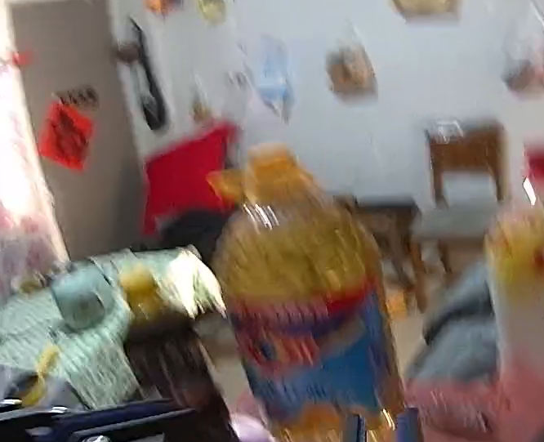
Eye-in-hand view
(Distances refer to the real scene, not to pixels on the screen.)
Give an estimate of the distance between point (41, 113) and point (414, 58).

6ft

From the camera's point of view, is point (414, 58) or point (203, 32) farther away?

point (203, 32)

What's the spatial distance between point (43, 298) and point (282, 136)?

5ft

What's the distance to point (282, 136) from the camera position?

9ft

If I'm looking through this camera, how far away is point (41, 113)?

8ft

